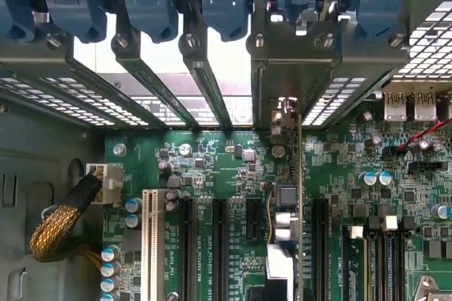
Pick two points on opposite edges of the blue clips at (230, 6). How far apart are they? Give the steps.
Real size ≈ 1.3 cm
Opposite edges: (202, 9), (249, 5)
Apparent size = √((249 − 202)² + (9 − 5)²) = 47 px
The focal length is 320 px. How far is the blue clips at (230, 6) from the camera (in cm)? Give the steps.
Distance from the camera = focal length × real size / apparent size = 320 × 1.3 / 47 = 8.9 cm
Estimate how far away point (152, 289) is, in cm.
18.9
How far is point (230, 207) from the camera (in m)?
0.203
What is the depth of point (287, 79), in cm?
11.2
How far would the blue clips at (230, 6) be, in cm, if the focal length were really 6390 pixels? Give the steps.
Distance from the camera = focal length × real size / apparent size = 6390 × 1.3 / 47 = 176.7 cm
